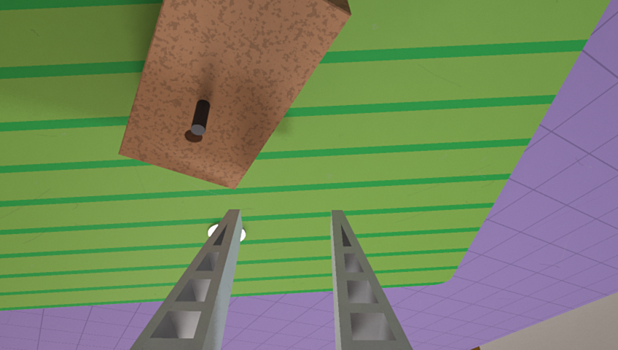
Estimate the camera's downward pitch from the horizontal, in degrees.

42

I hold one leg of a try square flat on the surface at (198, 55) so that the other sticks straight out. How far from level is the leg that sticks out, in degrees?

90

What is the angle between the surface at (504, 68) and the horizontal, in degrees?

0

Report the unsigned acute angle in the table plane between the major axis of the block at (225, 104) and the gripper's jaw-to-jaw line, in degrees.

60

